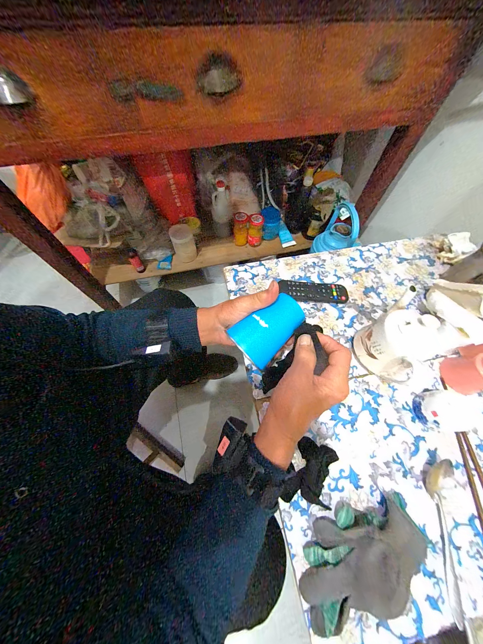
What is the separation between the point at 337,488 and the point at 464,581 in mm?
176

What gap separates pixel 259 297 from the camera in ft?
0.954

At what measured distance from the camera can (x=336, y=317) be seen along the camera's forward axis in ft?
1.428

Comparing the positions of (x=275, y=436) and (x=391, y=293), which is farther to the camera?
(x=391, y=293)

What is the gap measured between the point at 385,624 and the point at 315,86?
0.865 metres

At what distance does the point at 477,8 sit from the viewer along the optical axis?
0.357 metres

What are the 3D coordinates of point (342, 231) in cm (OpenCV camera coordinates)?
(35.1, -31.6, 72.9)

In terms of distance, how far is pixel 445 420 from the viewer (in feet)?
1.054

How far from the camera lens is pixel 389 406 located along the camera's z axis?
359 millimetres

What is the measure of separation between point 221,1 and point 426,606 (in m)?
0.849

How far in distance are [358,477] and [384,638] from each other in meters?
0.157

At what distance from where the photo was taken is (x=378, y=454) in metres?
0.327

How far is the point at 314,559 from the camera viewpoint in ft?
0.878

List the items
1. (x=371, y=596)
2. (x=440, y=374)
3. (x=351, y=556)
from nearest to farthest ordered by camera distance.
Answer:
(x=371, y=596), (x=351, y=556), (x=440, y=374)

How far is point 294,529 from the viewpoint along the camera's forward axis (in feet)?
0.946

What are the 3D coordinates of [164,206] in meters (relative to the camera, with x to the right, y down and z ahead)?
(-0.300, -0.447, 0.809)

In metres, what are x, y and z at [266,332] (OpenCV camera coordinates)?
(0.037, 0.015, 0.308)

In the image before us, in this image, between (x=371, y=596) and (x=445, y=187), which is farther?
(x=445, y=187)

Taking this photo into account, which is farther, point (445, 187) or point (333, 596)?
point (445, 187)

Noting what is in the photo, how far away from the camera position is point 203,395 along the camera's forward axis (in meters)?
0.860

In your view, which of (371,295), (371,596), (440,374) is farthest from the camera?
(371,295)

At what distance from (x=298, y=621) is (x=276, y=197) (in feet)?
4.915

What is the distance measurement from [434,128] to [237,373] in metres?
1.016
